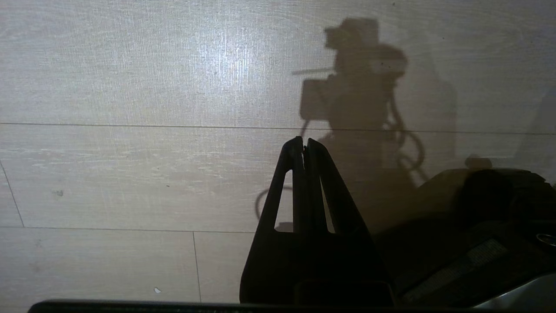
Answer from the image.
Question: Measure how much further back point 177,236 is relative to point 86,109. In cm, please. Use a full sentence.
Answer: The extra depth of point 177,236 over point 86,109 is 8.1 centimetres.

Question: Measure how much further back point 254,191 is relative to point 342,25. In cm, please. Use a full sentence.
Answer: The extra depth of point 254,191 over point 342,25 is 9.1 centimetres.

Question: Does point 448,132 sit beyond the 20 centimetres mark from the camera? (yes/no)
Answer: Yes

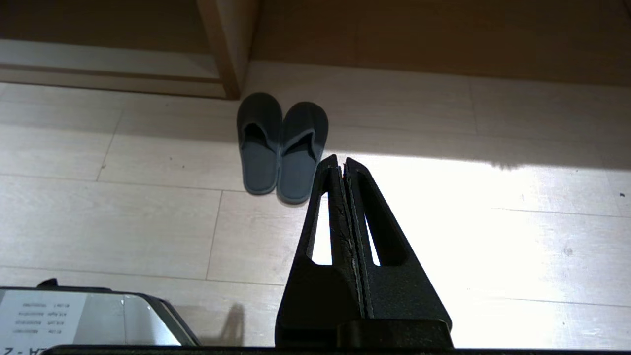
Question: Does point 44,169 sit beyond the 40 centimetres mark from the camera? (yes/no)
Answer: Yes

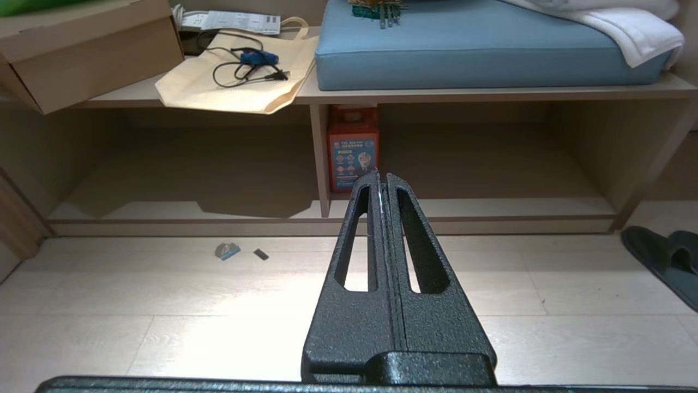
Question: Does point 284,166 sit beyond the 220 centimetres mark from the camera? (yes/no)
Answer: No

